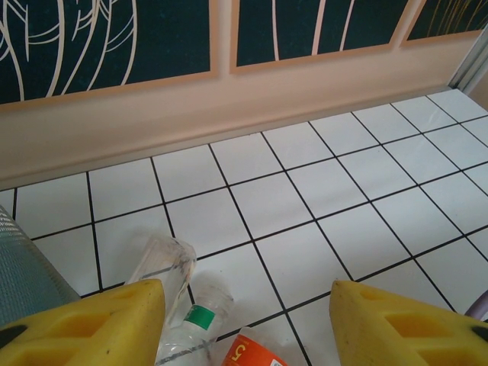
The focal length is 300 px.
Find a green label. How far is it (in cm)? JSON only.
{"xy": [199, 316], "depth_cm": 30.9}
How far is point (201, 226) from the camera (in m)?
0.425
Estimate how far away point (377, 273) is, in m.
0.398
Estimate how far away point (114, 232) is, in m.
0.411
